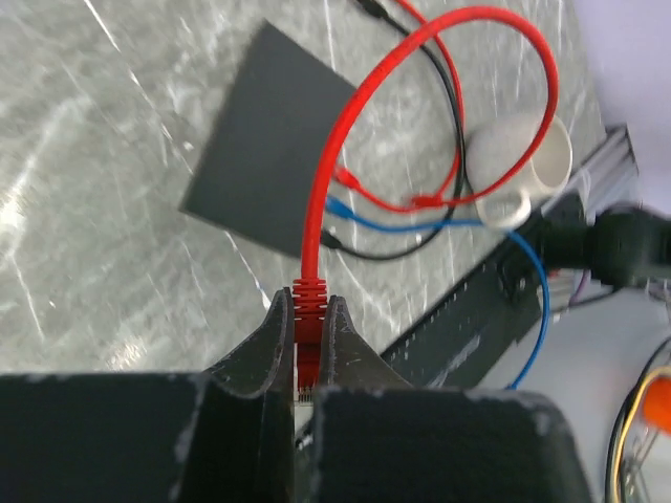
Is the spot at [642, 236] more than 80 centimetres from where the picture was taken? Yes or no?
No.
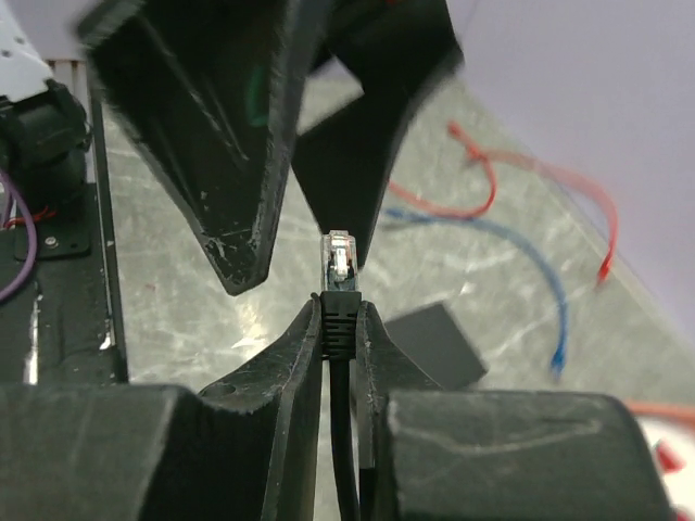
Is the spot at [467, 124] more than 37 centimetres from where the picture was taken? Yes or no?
Yes.
